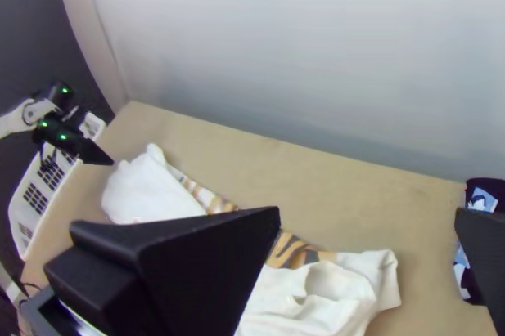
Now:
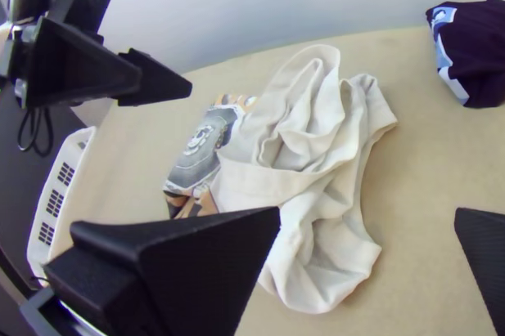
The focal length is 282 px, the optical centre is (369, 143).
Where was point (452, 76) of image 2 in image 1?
[464, 285]
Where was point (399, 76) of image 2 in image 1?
[417, 246]
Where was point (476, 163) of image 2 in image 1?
out of view
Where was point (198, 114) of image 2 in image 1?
[212, 194]
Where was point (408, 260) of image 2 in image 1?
out of view
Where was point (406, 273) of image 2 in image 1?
out of view
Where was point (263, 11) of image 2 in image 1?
[303, 87]
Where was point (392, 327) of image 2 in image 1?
out of view
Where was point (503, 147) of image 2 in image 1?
out of view
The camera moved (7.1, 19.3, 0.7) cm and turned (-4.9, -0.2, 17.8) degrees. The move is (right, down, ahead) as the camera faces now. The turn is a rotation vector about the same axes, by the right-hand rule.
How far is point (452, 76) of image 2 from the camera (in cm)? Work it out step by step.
Match in image 1: (464, 285)
Lens distortion: too large to triangulate
Depth by eye ≈ 32.6 cm
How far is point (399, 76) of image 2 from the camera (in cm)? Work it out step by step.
Match in image 1: (417, 246)
Lens distortion: too large to triangulate
Depth by eye ≈ 41.1 cm
